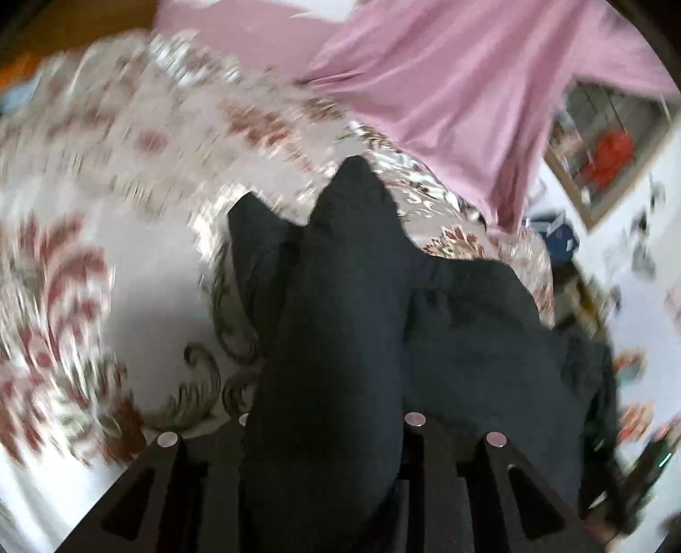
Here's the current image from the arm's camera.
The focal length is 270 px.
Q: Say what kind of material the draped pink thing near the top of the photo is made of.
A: Fabric
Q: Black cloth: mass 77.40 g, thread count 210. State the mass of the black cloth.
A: The black cloth has a mass of 77.40 g.
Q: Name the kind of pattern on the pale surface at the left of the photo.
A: A floral pattern with leafy scrolls
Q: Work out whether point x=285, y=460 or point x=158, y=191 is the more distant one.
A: Point x=158, y=191.
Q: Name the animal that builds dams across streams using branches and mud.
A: The beaver
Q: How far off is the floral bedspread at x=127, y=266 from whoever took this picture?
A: 13.1 cm.
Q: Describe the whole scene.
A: A bunched-up black cloth is held up in front of the camera, with dark gripper parts along the bottom edge. Behind it are a shiny pale bedspread with red flowers and a draped pink cloth. Blurry household clutter fills the right side.
